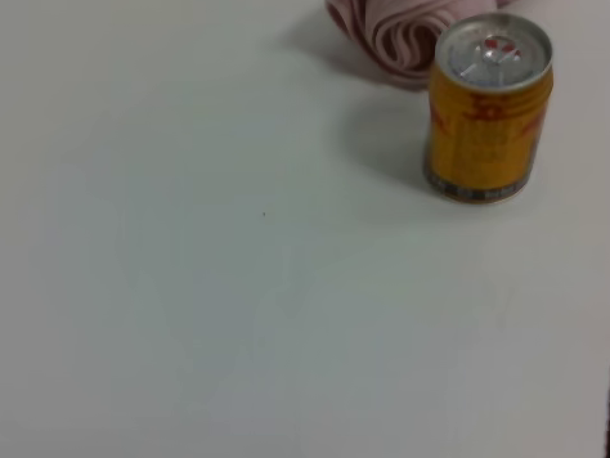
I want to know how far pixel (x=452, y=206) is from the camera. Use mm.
462
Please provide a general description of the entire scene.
A short golden-yellow can with a silver top stands upright on a plain white surface. Behind it, at the upper edge of the photo, lies a folded or bunched pink cloth. The remainder of the surface is largely empty.
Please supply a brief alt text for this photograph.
Golden can and pink cloth on white surface
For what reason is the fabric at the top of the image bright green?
The fabric is not green; it is a pale, dusty pink.
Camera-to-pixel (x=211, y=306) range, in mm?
426
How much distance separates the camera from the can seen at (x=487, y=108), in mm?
400
